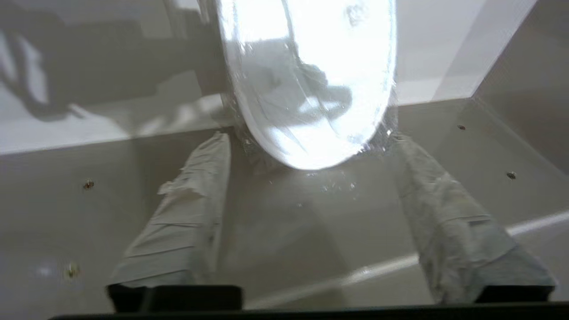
How far is the spot at column 551, row 93 to the spot at column 16, row 65? Measure in millimeters.
Answer:
392
depth from camera for the spot at column 384, row 264
Measure in millimeters.
Answer:
178
What's the depth of the spot at column 16, row 65 in this frame? Measure in millimeters.
Answer:
162
The spot at column 411, row 278 to the spot at column 168, row 66, how far? Measure in millimeters.
Answer:
207
Which object lies further away from the lens, the spot at column 411, row 278 or the spot at column 551, row 93?
Answer:
spot at column 551, row 93
